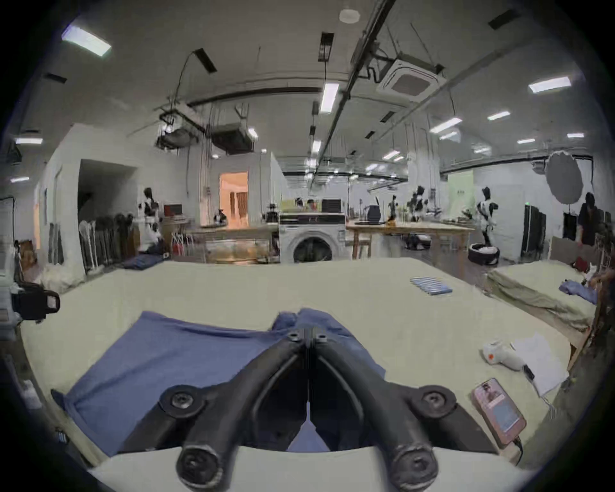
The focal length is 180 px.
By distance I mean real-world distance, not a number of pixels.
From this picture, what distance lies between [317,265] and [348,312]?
1.685ft

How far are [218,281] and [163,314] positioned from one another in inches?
13.38

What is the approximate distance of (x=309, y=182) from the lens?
895.2 centimetres

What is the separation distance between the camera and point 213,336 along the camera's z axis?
0.404 meters

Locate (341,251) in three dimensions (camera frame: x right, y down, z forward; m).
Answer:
(0.311, 0.055, 1.650)

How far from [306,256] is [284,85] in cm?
426.6

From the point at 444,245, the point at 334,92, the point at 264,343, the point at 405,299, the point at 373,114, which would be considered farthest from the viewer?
the point at 373,114

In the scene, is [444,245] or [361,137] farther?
[361,137]

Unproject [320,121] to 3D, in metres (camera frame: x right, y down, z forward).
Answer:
(0.614, -5.818, 7.265)

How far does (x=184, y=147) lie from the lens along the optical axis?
194.90 inches

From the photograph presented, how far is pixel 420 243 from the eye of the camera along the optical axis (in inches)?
150.84

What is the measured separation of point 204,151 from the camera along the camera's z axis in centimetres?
529.2

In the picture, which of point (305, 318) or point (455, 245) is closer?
point (305, 318)

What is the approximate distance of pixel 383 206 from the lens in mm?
7914

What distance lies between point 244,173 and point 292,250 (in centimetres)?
576.6

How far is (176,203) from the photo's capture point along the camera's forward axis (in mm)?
5029

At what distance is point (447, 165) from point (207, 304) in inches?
380.50

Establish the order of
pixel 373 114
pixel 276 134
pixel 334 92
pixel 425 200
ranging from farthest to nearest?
pixel 276 134, pixel 373 114, pixel 425 200, pixel 334 92

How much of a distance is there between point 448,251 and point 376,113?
634.5 cm

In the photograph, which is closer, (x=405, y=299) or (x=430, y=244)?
(x=405, y=299)

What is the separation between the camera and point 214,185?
19.832ft

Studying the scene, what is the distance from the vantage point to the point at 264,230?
1.651 metres

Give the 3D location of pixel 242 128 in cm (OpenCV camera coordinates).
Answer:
(-201.9, -364.3, 467.2)
